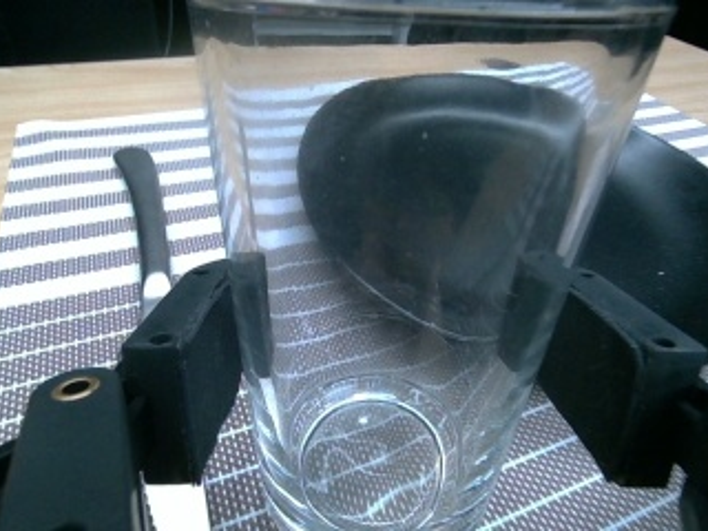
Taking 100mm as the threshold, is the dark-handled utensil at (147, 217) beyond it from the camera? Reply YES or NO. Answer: YES
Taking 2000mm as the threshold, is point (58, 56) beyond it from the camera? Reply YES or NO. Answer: NO
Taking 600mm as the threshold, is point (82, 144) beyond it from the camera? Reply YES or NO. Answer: NO
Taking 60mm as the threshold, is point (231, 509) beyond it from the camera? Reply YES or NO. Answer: YES
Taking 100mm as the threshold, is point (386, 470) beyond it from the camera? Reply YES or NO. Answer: NO
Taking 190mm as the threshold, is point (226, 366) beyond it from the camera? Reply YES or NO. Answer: NO
